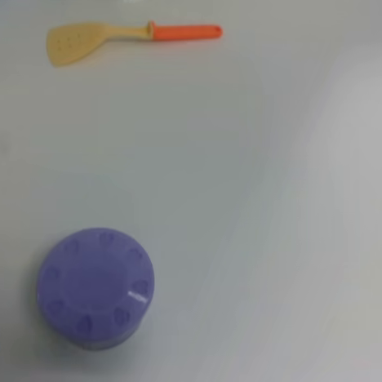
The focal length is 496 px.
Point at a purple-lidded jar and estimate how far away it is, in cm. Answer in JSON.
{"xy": [95, 288], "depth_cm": 32.4}
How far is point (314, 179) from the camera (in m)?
0.452
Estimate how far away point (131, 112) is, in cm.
46.6
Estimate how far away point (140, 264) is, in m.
0.340
